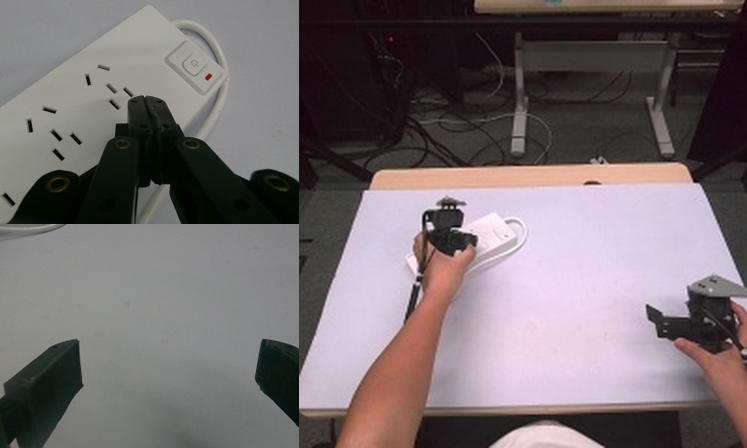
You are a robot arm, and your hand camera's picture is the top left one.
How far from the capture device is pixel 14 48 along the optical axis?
0.144 metres

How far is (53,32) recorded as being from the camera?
15.7 centimetres

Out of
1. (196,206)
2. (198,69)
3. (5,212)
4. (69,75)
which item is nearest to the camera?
(196,206)

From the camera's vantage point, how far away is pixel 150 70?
0.464 ft

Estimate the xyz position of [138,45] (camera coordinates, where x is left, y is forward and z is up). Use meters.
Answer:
(0.008, 0.146, 0.048)

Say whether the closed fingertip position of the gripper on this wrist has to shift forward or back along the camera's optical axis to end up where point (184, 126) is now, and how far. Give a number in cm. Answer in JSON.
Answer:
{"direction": "forward", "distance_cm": 2.1}

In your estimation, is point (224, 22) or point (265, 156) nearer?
point (265, 156)

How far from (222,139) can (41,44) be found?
0.530 ft

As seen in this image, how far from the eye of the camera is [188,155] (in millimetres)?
70

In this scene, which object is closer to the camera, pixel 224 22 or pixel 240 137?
pixel 240 137

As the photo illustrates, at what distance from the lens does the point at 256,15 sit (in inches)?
8.96

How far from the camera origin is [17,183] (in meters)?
0.097

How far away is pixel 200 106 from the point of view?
14.3 centimetres

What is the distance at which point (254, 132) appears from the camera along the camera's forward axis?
0.579 feet

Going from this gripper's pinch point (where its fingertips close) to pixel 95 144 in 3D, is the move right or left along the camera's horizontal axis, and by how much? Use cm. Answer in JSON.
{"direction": "left", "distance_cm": 3.0}

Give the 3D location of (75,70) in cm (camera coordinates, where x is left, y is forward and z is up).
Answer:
(4.8, 12.6, 2.7)

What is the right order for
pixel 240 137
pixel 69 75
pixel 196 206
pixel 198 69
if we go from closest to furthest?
pixel 196 206 → pixel 69 75 → pixel 198 69 → pixel 240 137

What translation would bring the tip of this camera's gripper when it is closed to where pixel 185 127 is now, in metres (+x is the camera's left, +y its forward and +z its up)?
(-0.024, 0.021, -0.002)

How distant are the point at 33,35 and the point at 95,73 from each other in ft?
0.232

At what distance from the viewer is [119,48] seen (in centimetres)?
14.1

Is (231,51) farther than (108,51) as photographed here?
Yes

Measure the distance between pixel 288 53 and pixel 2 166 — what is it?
0.265 meters

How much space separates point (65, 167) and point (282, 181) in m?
0.096

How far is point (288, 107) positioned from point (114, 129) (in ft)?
0.543

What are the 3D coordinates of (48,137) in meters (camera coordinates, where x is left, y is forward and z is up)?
(0.057, 0.109, -0.014)

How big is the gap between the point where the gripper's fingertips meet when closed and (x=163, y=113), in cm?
2.5

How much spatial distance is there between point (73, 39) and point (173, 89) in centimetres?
9.1
